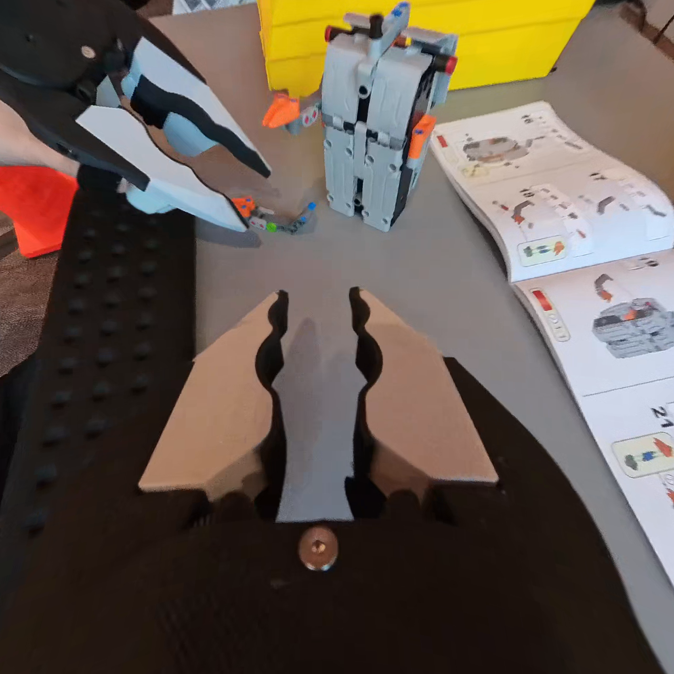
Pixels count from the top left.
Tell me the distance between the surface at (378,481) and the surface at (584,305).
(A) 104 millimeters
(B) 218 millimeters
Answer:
(B) 218 millimeters
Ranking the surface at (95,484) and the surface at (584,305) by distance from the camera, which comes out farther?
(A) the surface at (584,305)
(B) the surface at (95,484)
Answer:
(A) the surface at (584,305)
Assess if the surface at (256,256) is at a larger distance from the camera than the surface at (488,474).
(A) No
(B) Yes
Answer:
(B) Yes
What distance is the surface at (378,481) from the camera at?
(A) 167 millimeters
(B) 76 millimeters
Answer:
(B) 76 millimeters
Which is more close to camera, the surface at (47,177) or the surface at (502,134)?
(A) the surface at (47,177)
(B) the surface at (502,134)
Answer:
(B) the surface at (502,134)
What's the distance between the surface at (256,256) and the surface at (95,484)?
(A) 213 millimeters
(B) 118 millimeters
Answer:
(A) 213 millimeters
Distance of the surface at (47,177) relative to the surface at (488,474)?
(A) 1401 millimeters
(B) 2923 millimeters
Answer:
(A) 1401 millimeters
